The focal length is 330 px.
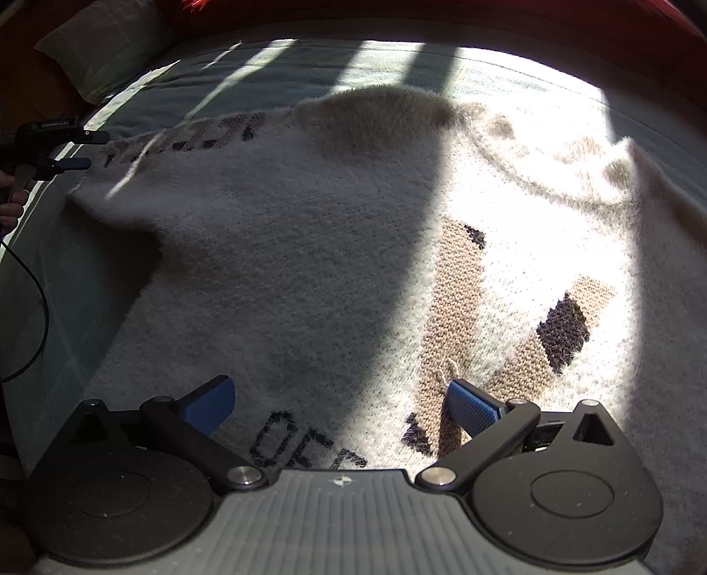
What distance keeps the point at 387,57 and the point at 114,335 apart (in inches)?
16.41

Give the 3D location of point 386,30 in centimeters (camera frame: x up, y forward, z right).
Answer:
(41.0, 36.7, 6.7)

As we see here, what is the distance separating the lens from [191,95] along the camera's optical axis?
0.40 meters

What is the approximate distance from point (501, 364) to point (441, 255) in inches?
2.61

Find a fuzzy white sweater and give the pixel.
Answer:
(309,265)

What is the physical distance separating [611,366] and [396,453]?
4.62 inches

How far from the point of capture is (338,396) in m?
0.15

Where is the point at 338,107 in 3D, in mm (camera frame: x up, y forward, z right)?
(163, 241, -3)

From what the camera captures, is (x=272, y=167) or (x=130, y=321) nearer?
(x=130, y=321)

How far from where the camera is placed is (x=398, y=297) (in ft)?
0.55

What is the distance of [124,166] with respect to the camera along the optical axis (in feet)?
1.10

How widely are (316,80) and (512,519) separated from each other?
419mm

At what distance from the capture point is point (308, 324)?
0.17 meters

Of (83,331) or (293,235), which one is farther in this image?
(83,331)

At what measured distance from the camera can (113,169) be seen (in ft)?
1.13

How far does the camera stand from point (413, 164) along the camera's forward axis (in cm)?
20.7

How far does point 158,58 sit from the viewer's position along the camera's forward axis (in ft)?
2.30
